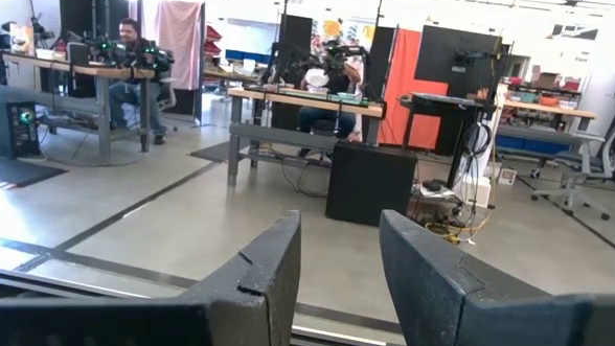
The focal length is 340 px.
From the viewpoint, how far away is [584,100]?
4578mm

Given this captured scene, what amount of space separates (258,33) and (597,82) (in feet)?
15.188

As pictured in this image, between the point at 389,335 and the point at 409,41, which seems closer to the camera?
the point at 389,335

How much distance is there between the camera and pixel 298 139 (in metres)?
2.829

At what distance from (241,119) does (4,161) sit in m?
2.023

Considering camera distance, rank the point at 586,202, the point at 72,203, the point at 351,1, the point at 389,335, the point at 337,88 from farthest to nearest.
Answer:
the point at 351,1 → the point at 586,202 → the point at 337,88 → the point at 72,203 → the point at 389,335

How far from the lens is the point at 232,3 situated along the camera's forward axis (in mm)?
4766

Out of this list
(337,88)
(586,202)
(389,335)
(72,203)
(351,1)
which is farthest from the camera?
(351,1)

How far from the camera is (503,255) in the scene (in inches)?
93.96

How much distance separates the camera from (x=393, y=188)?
2412mm

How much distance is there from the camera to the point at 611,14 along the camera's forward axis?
14.116 feet

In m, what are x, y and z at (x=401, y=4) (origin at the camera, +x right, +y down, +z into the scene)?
(1.248, -2.243, 4.522)

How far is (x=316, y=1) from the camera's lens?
4.499 meters

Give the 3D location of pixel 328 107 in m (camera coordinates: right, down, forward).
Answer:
(0.155, -0.474, 2.474)

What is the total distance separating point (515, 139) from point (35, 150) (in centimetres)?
473.7

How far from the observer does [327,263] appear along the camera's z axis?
199.0 cm

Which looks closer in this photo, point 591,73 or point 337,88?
point 337,88

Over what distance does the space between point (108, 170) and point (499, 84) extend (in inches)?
127.71

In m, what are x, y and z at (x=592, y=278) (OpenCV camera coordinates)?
(1.907, 0.706, 2.220)

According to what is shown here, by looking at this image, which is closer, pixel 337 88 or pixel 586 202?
pixel 337 88

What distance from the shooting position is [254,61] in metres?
4.736

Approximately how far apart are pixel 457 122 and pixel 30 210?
3.272 meters

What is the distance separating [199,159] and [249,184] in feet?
2.690
